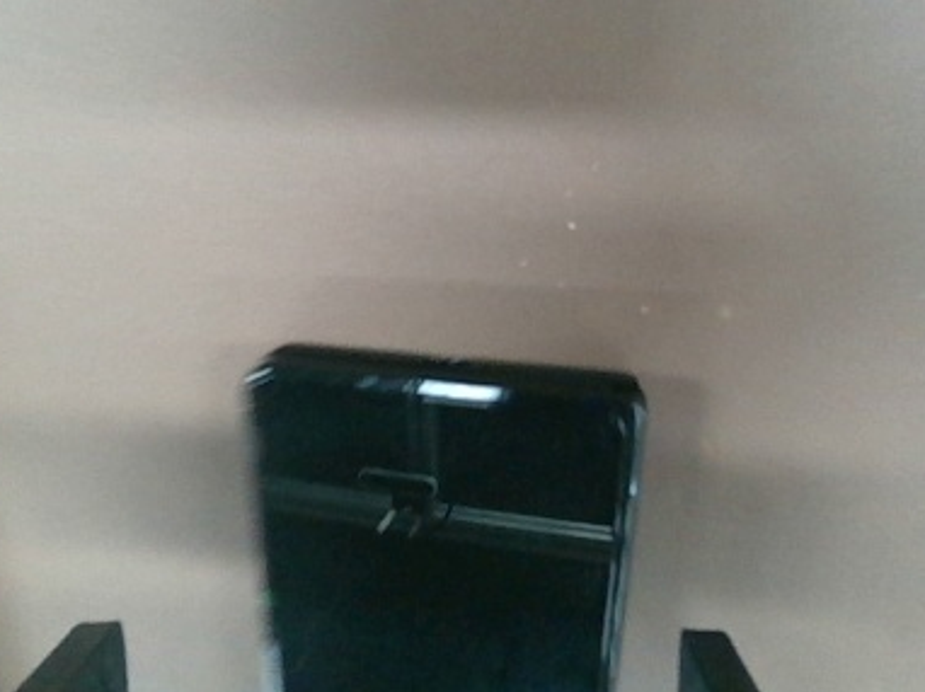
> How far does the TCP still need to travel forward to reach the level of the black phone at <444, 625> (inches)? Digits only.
0.6
